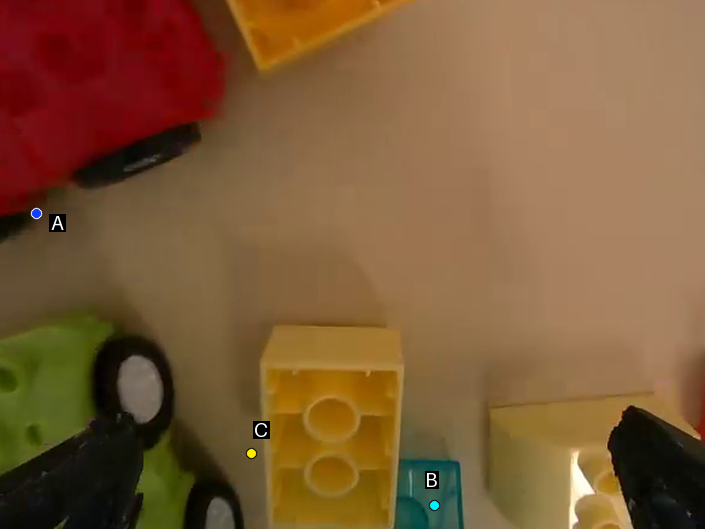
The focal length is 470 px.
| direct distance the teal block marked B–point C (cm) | 6 |
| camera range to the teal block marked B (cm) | 13 |
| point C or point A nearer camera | point A |
